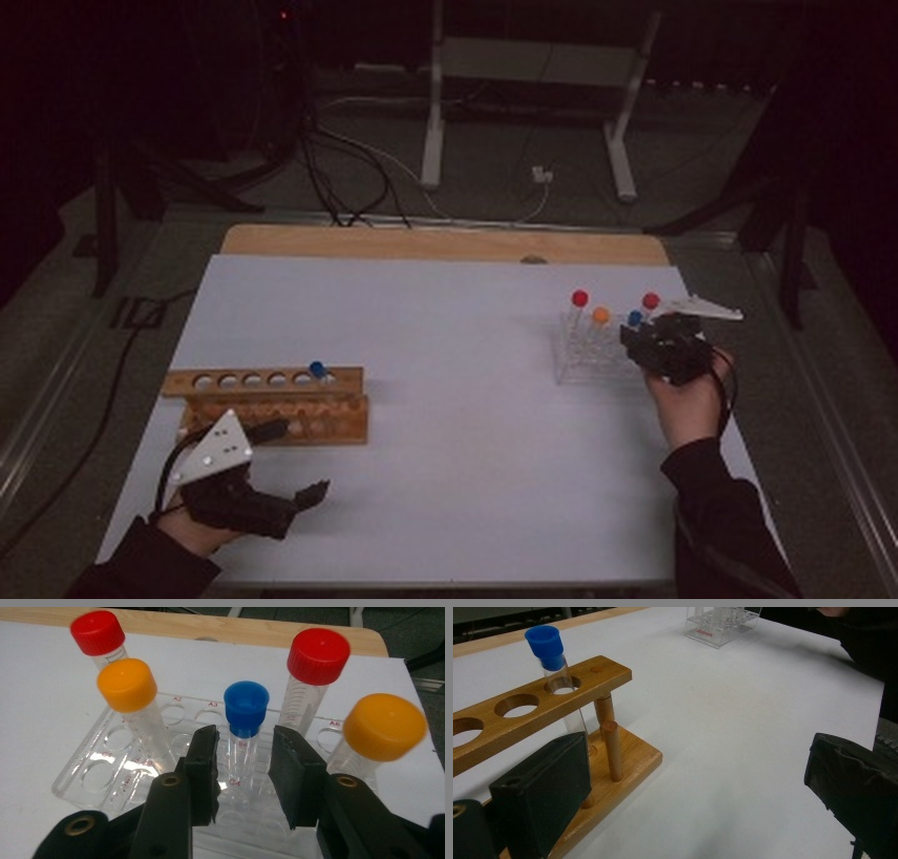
I wonder if the spot at pixel (208, 669) is further away from the camera than the spot at pixel (37, 818). Reply YES or NO.
YES.
I wonder if the spot at pixel (32, 841) is further away from the camera than the spot at pixel (275, 703). Reply YES or NO.
NO.
I wonder if the spot at pixel (34, 766) is further away from the camera than the spot at pixel (121, 839). Reply YES or NO.
YES.
So how far away from us is the spot at pixel (251, 641) in this picture?
327 millimeters.
Please give distance of the spot at pixel (32, 841) from the spot at pixel (251, 641).
323 millimeters.
